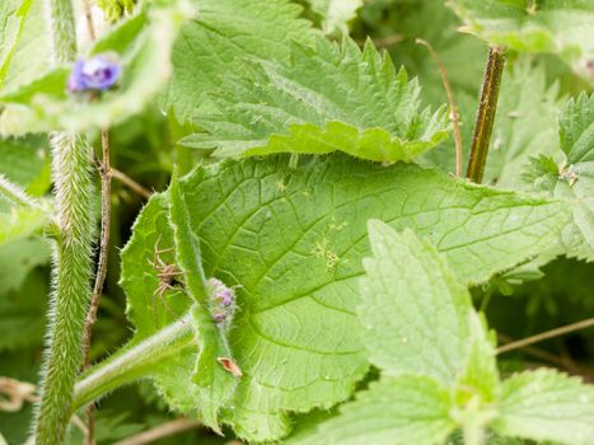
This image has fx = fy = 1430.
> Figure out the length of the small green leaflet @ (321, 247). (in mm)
Approx. 97 mm.
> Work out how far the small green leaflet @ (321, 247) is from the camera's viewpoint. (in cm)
Approx. 31.3 cm.
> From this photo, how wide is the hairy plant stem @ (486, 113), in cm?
Approx. 0.4 cm.
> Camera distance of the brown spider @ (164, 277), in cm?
Approx. 32.6 cm.
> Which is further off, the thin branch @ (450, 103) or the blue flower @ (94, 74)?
The thin branch.
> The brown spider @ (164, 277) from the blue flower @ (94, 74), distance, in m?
Approx. 0.072 m.
